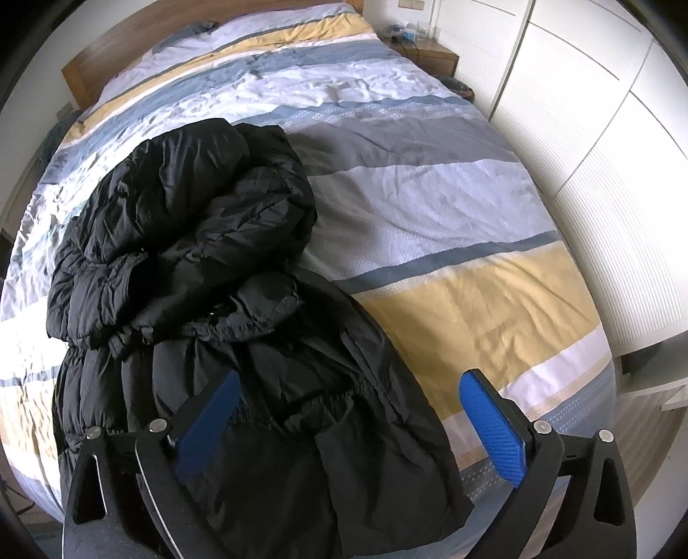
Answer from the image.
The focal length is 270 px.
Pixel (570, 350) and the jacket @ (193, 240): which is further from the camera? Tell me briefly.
It's pixel (570, 350).

